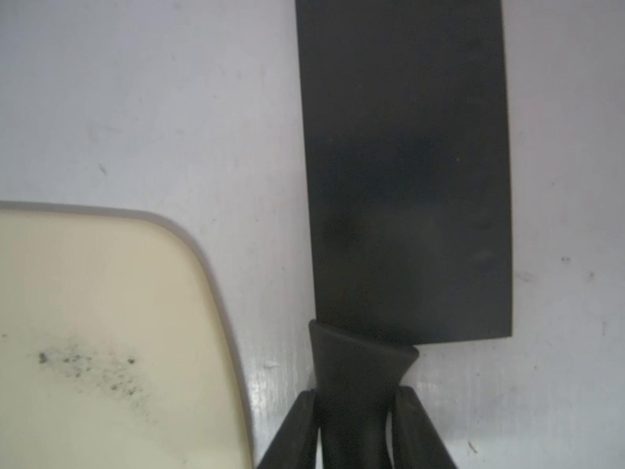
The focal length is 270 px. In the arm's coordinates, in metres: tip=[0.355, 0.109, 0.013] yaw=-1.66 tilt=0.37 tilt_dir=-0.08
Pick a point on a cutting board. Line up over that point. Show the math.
Cutting board: pixel (80, 328)
Spot straight below the gripper: (333, 394)
Offset right in the image ≈ -0.088 m
Offset up in the image ≈ 0.021 m
Image right, in the arm's axes = (cos(yaw), sin(yaw)) = (cos(-1.66), sin(-1.66)) = (-0.089, -0.996)
Image up, in the arm's axes = (-sin(yaw), cos(yaw)) = (0.996, -0.089)
Move = offset right × image right + offset up × image up = -0.088 × (-0.089, -0.996) + 0.021 × (0.996, -0.089) = (0.029, 0.086) m
Target = tip + move = (0.355, 0.109) + (0.029, 0.086) = (0.384, 0.195) m
Distance to move = √(0.029² + 0.086²) = 0.091 m
Lined up to begin with (within 0.02 m)? 0.091 ≥ 0.02, so no
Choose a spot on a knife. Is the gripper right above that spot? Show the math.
Knife: pixel (408, 184)
Spot straight below the gripper: (333, 394)
Offset right in the image ≈ 0.022 m
Offset up in the image ≈ 0.068 m
Image right, in the arm's axes = (cos(yaw), sin(yaw)) = (cos(-1.66), sin(-1.66)) = (-0.089, -0.996)
Image up, in the arm's axes = (-sin(yaw), cos(yaw)) = (0.996, -0.089)
Move = offset right × image right + offset up × image up = 0.022 × (-0.089, -0.996) + 0.068 × (0.996, -0.089) = (0.066, -0.028) m
Target = tip + move = (0.355, 0.109) + (0.066, -0.028) = (0.421, 0.081) m
Distance to move = √(0.066² + (-0.028)²) = 0.072 m
Lined up (within 0.02 m)? 0.072 ≥ 0.02, so no
